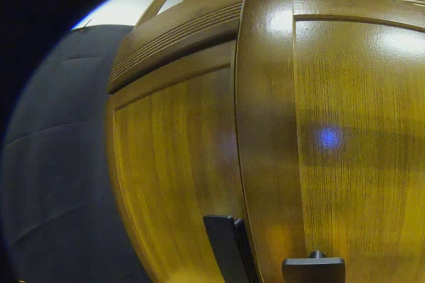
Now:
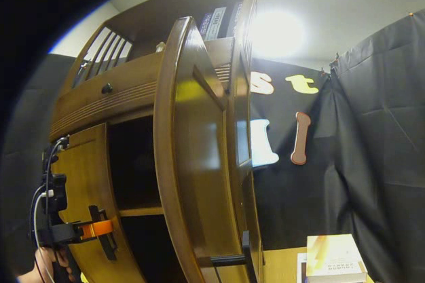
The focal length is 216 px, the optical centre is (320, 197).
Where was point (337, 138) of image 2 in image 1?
out of view
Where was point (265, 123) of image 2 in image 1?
hidden
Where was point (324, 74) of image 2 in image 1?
out of view
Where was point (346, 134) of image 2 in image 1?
out of view
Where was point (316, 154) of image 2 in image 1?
out of view
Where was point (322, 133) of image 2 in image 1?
out of view
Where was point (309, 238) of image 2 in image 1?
out of view
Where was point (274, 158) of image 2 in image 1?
out of view
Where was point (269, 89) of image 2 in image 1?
hidden
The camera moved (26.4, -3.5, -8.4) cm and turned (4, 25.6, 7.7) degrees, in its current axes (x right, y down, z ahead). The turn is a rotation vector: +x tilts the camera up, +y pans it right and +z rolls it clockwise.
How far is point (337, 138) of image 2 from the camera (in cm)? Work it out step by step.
In image 1: out of view, so can't triangulate
Depth ≈ 124.4 cm
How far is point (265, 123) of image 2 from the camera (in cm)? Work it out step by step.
In image 1: hidden, so can't triangulate
Depth ≈ 96.1 cm
